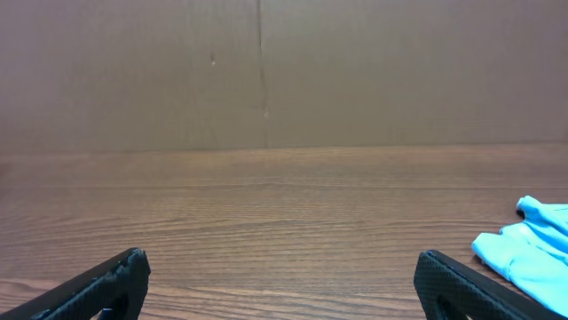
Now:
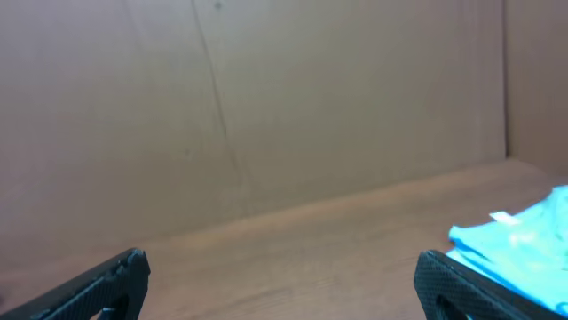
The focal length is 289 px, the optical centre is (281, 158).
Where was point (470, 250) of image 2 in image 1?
[550, 225]
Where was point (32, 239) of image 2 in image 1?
[34, 125]
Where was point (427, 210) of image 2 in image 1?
[484, 176]
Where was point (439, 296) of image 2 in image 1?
on the gripper
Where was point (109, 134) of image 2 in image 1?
[127, 16]
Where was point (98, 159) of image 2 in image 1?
[112, 45]
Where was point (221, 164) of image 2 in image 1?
[247, 78]
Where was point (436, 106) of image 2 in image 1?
[527, 55]
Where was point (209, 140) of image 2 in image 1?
[239, 45]
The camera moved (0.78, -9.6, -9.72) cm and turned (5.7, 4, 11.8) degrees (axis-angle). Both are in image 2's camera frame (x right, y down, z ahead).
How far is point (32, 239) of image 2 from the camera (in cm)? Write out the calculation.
Match in image 1: (34, 125)
Lens distortion: small
Without the rotation = (34, 125) rotated by (-5.7, -4, -11.8) degrees = (-2, 209)
Parallax in x = -2 - 32 = -34 px
Pixels from centre = -2 - 281 = -283 px
Depth = (focal length * move right - pixels from centre * move ahead) / parallax = (289 * 0.78 - (-283) * (-9.72)) / (-34) = (225.42 - 2750.76) / (-34) = -2525.34 / (-34) = 74.3 cm
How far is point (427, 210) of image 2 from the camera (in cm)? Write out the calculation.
Match in image 1: (484, 176)
Lens distortion: small
Without the rotation = (484, 176) rotated by (-5.7, -4, -11.8) degrees = (458, 165)
Parallax in y = 165 - 210 = -45 px
Pixels from centre = 165 - 158 = 7 px
Depth = (focal length * move down - pixels from centre * move ahead) / parallax = (289 * (-9.6) - 7 * (-9.72)) / (-45) = (-2774.4 - (-68.04)) / (-45) = -2706.36 / (-45) = 60.1 cm
